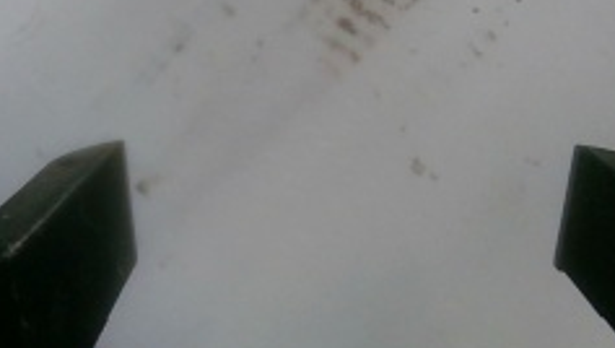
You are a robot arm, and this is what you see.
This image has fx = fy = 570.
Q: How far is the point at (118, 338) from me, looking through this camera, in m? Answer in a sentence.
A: The depth of the point at (118, 338) is 0.310 m.
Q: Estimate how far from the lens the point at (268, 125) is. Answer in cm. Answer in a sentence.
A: The point at (268, 125) sits 29.2 cm from the camera.
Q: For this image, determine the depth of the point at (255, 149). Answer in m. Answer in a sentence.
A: The point at (255, 149) appears at a camera distance of 0.293 m.
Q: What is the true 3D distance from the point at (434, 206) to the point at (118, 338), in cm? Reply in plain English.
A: Straight-line distance, the point at (434, 206) to the point at (118, 338): 18.7 cm.
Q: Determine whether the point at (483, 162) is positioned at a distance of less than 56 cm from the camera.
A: yes
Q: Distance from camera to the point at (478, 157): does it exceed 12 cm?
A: yes
